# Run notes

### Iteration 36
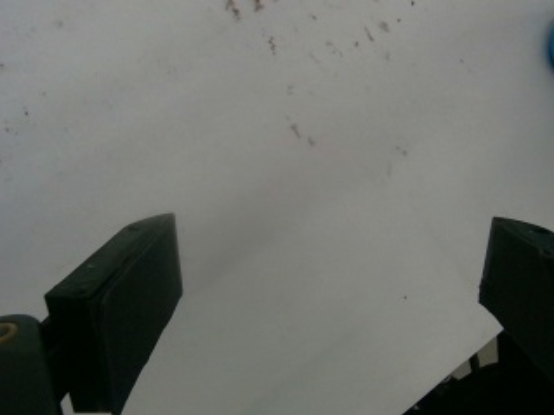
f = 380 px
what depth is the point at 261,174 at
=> 0.191 m.

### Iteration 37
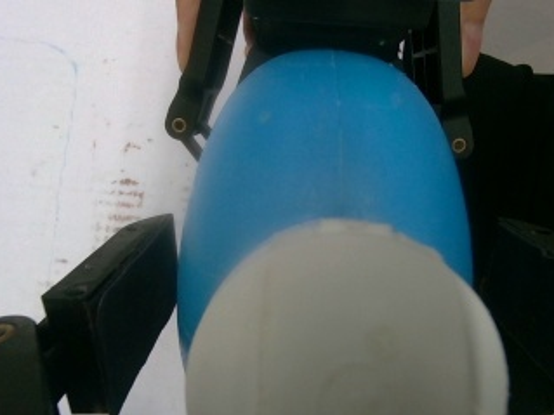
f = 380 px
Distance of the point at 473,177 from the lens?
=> 0.422 m.
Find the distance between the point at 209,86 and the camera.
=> 0.132 m.

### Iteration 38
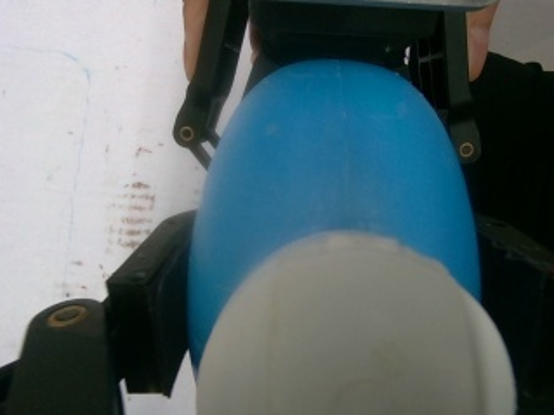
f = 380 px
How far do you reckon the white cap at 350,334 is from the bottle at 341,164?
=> 0.030 m.
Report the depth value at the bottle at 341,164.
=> 0.068 m.
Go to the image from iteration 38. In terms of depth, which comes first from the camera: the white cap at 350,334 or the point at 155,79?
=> The white cap at 350,334.
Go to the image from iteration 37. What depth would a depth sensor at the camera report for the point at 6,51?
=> 0.360 m.
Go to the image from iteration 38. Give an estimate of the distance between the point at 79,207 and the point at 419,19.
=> 0.349 m.
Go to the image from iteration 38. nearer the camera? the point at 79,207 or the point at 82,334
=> The point at 82,334.
